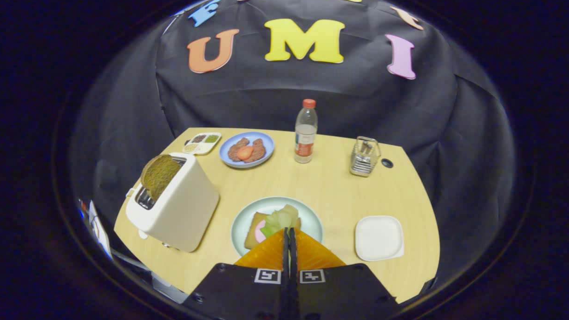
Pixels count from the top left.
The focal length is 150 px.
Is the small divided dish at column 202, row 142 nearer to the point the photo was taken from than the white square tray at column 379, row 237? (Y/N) N.
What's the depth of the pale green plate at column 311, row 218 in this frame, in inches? 12.5
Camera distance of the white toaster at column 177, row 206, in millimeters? 211
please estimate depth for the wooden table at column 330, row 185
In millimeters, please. 423
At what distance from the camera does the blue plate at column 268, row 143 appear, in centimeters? 56.3
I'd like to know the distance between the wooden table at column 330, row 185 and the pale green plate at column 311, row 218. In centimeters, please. 14.7
